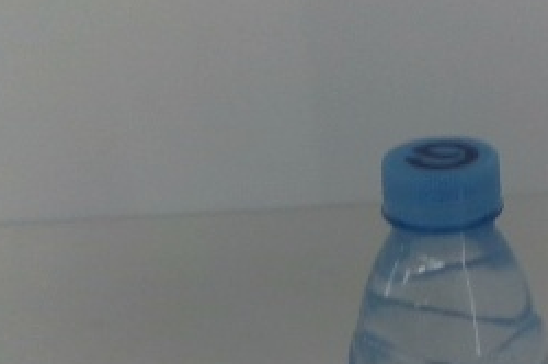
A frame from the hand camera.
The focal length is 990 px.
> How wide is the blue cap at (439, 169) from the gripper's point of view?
about 2.9 centimeters
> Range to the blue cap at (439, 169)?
about 24.8 centimeters
